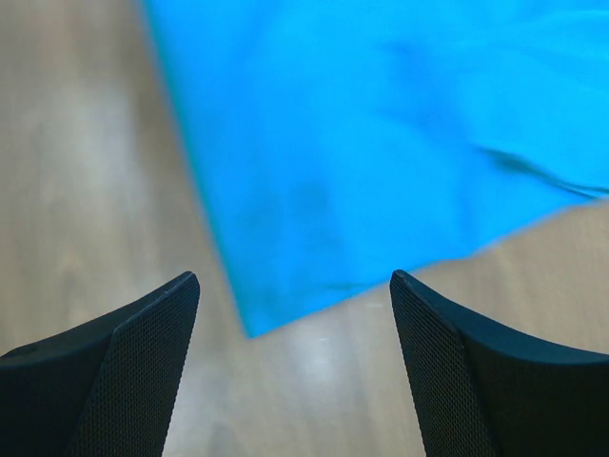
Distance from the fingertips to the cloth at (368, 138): 13.4cm.
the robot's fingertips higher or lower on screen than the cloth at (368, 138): Lower.
